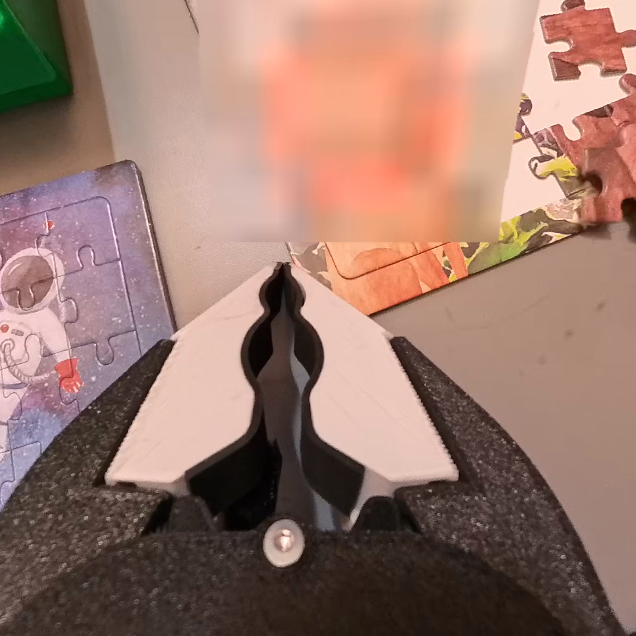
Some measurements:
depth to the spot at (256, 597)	0.047 m
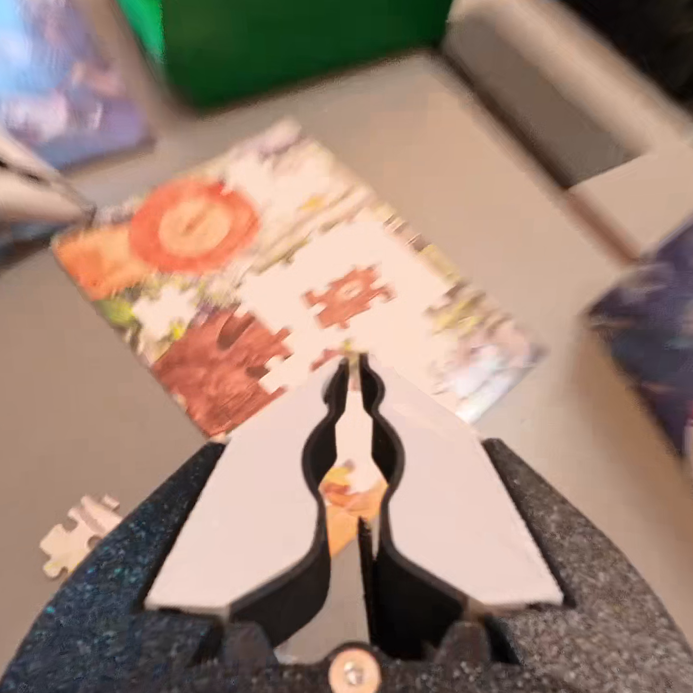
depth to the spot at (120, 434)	0.262 m
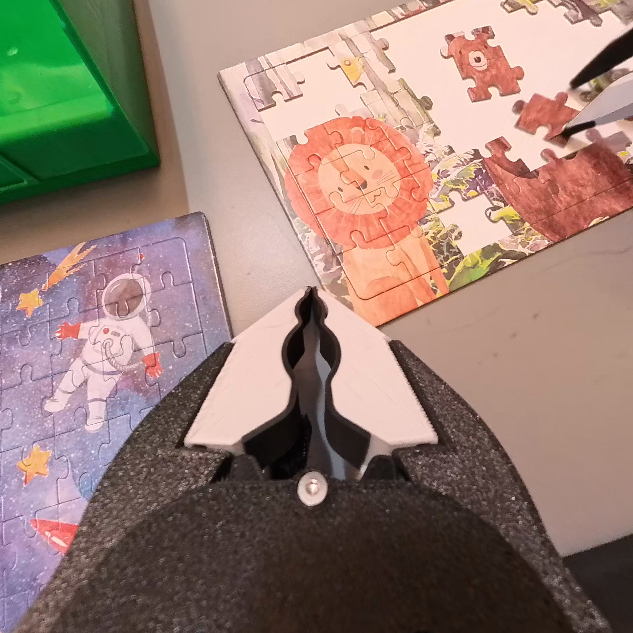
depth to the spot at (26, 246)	0.167 m
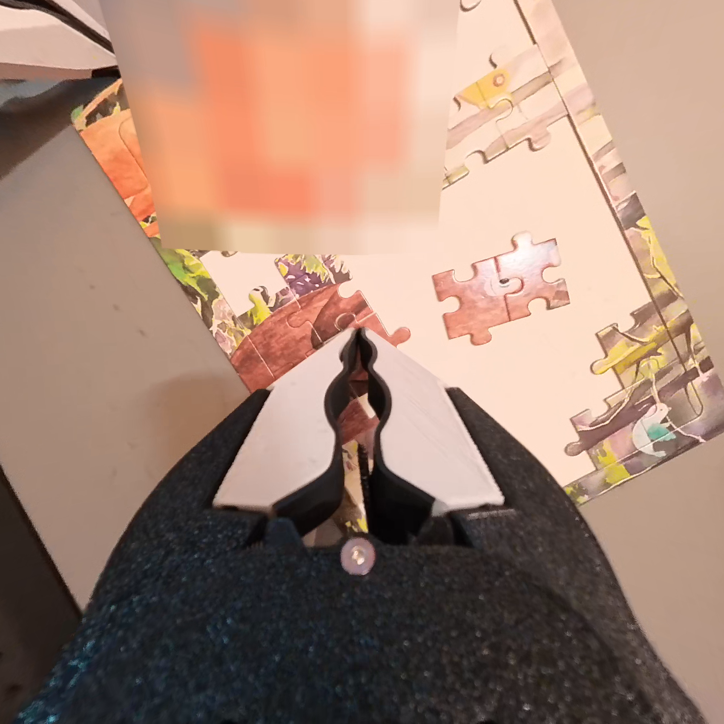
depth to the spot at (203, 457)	0.073 m
